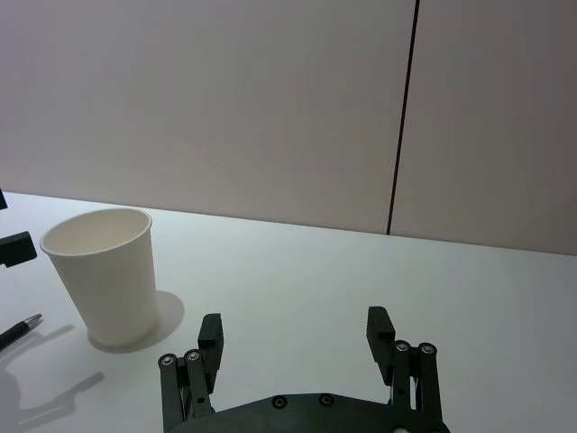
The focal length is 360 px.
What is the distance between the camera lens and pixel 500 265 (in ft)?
1.51

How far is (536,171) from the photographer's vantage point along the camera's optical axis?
1.415 feet

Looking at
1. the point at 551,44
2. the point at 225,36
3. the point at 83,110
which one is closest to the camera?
the point at 551,44

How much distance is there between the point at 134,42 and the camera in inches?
19.12

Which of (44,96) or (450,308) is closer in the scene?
(450,308)

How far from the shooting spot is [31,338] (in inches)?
13.82

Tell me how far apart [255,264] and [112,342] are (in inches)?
7.47

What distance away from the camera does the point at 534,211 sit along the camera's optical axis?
1.492 feet

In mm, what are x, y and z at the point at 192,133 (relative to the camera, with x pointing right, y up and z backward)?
(-141, 126, -531)

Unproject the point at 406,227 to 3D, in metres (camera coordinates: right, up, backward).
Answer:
(0.174, -0.016, -0.515)

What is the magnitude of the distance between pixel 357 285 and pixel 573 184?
29.0cm

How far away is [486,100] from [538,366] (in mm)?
287

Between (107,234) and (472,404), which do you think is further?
(107,234)

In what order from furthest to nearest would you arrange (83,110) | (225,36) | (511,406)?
(83,110), (225,36), (511,406)

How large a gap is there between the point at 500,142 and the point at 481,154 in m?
0.02

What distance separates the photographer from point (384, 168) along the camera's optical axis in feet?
1.58

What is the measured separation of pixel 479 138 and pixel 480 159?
27 millimetres

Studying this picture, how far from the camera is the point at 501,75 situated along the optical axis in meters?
0.39

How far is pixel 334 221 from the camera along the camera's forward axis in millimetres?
541

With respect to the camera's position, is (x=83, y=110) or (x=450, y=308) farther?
(x=83, y=110)

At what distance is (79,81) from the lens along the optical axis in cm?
53.0

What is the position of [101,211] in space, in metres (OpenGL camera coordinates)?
(-0.179, 0.005, -0.342)

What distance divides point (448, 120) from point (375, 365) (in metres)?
0.30
